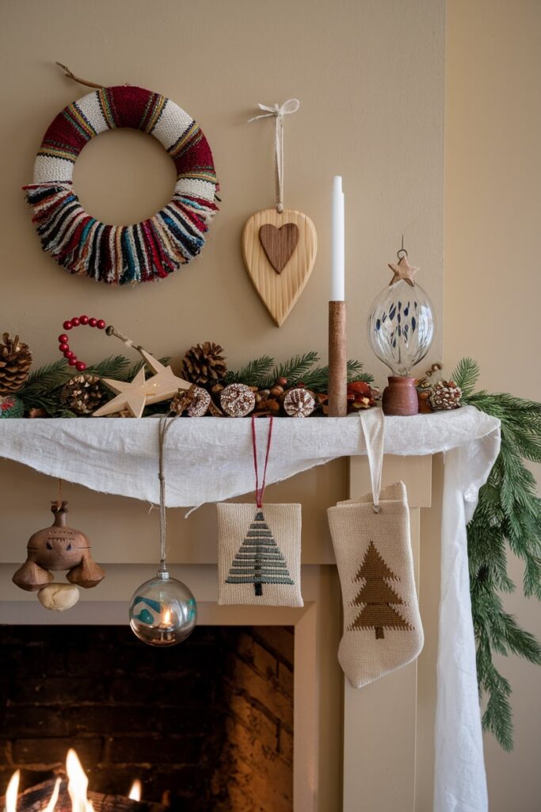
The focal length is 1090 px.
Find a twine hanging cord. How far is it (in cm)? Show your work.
Pixel: (161, 477)
Edges: (161, 572), (165, 415)
Apparent size = sqrt((165 - 161)^2 + (572 - 415)^2) = 157 px
Physical size ≈ 21.8 cm
Distance from the camera = focal length * physical size / apparent size = 1090 * 21.8 / 157 = 151.4 cm
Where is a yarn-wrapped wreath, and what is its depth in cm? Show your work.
Pixel: (138, 238)
Edges: (116, 283), (130, 87)
Apparent size = sqrt((130 - 116)^2 + (283 - 87)^2) = 196 px
Physical size ≈ 30.3 cm
Distance from the camera = focal length * physical size / apparent size = 1090 * 30.3 / 196 = 168.5 cm
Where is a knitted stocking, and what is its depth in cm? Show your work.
Pixel: (376, 573)
Edges: (374, 410), (376, 678)
Apparent size = sqrt((376 - 374)^2 + (678 - 410)^2) = 268 px
Physical size ≈ 38.3 cm
Distance from the camera = focal length * physical size / apparent size = 1090 * 38.3 / 268 = 155.8 cm
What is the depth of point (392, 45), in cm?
170.1
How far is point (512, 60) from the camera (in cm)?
181.1
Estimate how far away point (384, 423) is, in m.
1.526
